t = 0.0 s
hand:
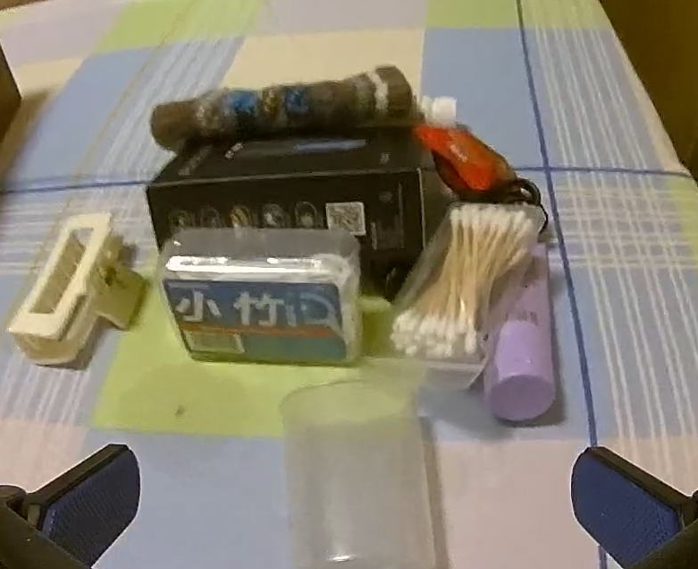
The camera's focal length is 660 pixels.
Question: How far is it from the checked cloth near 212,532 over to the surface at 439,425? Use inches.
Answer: about 4.0 inches

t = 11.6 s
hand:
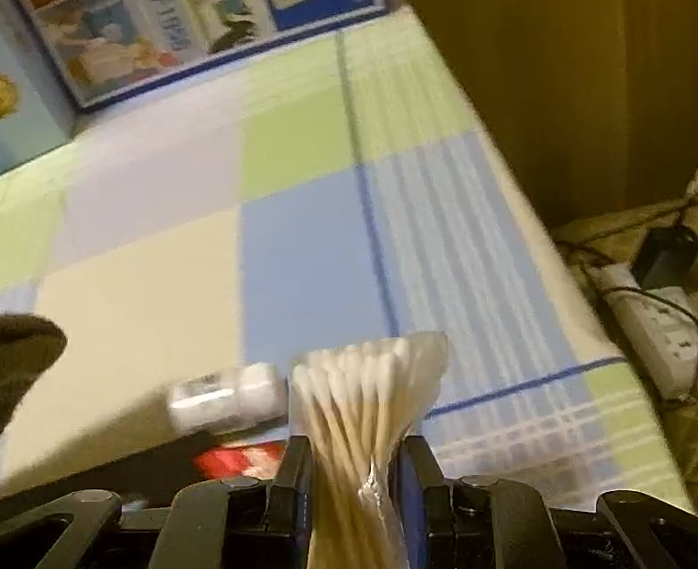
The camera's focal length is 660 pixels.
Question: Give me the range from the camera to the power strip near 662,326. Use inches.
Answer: about 23.0 inches

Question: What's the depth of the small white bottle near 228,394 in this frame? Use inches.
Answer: about 11.0 inches

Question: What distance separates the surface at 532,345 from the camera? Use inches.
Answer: about 11.3 inches

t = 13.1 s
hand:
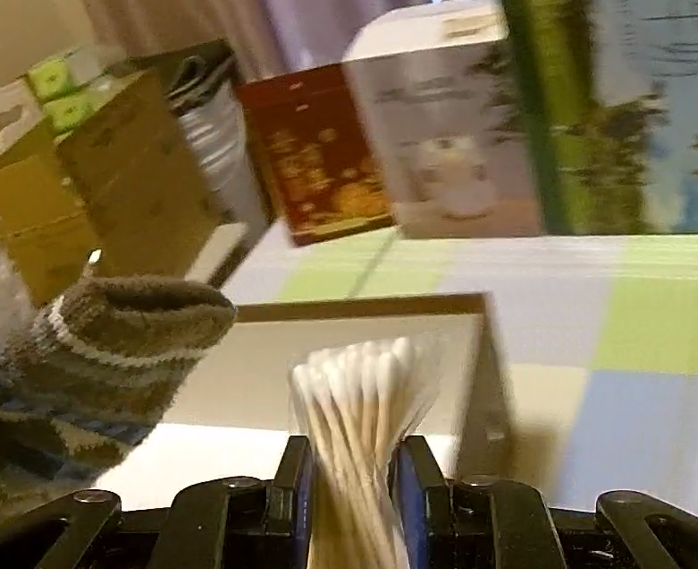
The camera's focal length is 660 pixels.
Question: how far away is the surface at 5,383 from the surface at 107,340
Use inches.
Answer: about 1.6 inches

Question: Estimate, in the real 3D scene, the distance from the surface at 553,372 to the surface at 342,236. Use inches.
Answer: about 10.9 inches

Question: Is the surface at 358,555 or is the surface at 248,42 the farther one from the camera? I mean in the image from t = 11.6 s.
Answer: the surface at 248,42

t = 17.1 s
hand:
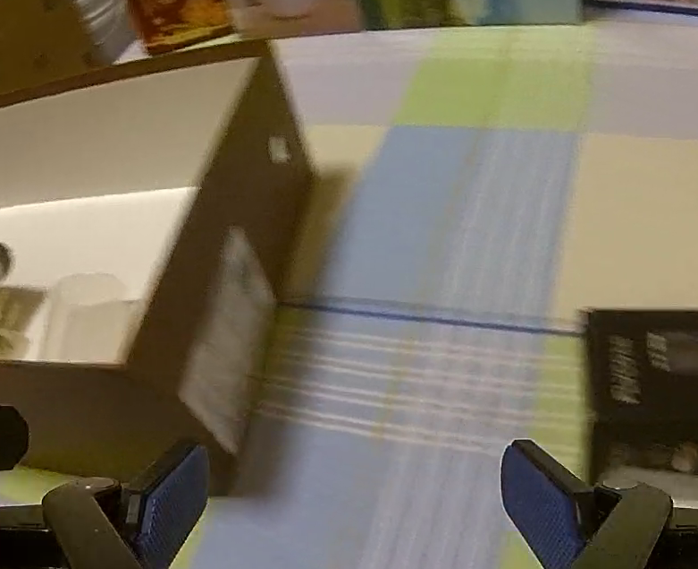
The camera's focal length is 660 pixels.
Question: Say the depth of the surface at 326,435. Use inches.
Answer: about 13.3 inches

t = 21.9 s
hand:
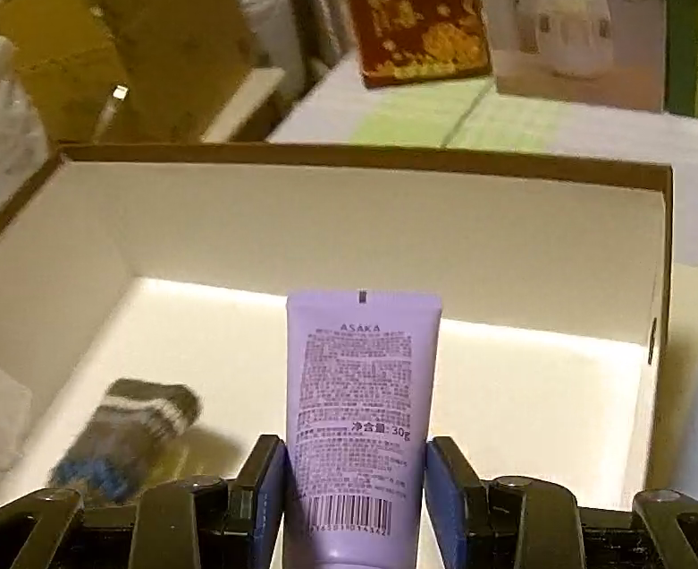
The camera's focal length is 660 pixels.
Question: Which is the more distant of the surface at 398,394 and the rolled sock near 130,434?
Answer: the rolled sock near 130,434

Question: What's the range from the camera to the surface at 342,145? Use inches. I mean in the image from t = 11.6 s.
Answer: about 16.2 inches

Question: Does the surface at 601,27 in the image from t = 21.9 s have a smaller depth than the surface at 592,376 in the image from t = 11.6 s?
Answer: no

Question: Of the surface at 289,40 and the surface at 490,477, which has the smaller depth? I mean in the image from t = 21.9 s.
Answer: the surface at 490,477

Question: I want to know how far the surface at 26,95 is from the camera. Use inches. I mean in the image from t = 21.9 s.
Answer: about 38.0 inches

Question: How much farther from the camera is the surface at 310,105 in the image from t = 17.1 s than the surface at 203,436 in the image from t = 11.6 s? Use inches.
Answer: 11.3 inches

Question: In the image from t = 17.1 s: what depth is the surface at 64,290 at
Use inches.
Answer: about 16.7 inches

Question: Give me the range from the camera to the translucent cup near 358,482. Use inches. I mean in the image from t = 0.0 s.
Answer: about 10.2 inches

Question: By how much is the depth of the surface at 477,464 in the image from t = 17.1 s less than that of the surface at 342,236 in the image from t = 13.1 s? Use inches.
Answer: 13.3 inches

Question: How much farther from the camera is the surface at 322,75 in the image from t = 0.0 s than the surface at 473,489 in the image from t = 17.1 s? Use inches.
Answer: 6.4 inches

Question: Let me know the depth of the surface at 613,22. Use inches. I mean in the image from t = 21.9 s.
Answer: about 16.1 inches

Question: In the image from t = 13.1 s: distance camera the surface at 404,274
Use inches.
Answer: about 22.5 inches

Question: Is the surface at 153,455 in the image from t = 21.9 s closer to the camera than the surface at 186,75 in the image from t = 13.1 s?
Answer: yes

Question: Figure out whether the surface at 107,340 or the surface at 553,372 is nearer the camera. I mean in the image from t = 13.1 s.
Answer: the surface at 107,340

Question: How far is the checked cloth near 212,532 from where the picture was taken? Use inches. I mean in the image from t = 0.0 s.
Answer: about 9.8 inches

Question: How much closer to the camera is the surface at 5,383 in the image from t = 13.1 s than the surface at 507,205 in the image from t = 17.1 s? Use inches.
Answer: 8.7 inches

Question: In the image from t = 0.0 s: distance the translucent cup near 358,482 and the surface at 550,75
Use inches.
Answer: about 12.5 inches

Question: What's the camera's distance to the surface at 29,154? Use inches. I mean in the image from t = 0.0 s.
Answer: about 17.4 inches

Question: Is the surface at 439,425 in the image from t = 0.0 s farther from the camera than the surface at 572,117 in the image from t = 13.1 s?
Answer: no

